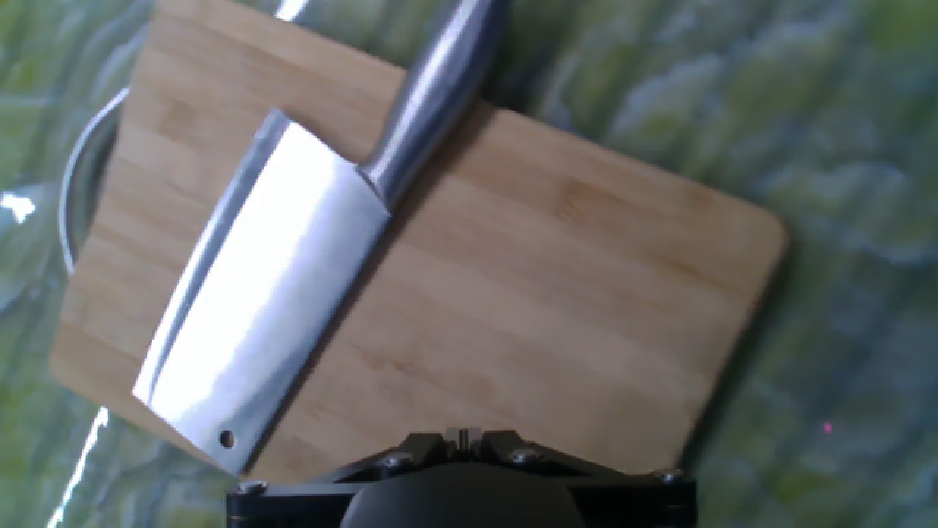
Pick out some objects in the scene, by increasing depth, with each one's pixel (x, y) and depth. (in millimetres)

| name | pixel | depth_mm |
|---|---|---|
| wooden cutting board | [560, 289] | 306 |
| metal cleaver knife | [273, 267] | 329 |

